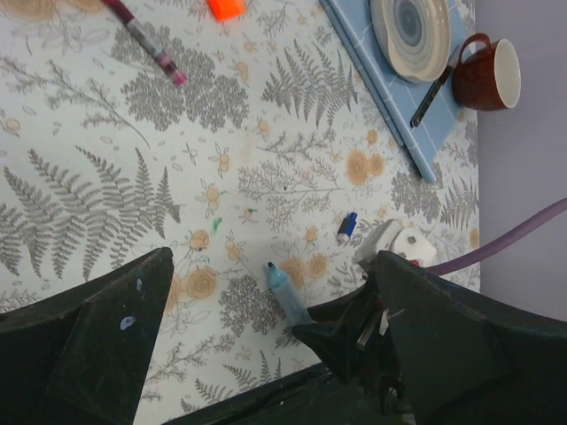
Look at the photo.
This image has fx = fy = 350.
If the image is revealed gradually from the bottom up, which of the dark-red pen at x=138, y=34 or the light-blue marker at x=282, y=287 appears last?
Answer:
The dark-red pen.
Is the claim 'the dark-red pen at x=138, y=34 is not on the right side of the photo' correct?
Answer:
Yes.
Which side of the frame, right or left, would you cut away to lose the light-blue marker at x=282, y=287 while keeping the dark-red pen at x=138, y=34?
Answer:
Right.
